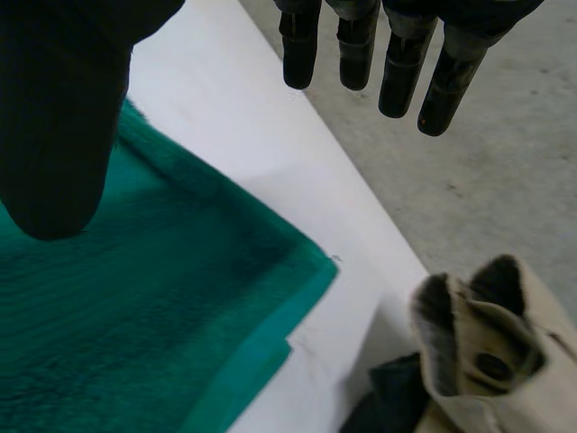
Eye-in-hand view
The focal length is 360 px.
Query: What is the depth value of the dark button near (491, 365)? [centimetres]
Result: 20.5
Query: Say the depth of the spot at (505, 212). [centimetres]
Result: 52.5
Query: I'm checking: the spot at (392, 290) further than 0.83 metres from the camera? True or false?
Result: false
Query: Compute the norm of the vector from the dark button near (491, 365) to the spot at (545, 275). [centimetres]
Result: 41.3
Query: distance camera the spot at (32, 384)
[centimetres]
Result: 13.1
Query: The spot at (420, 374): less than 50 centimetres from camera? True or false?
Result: true
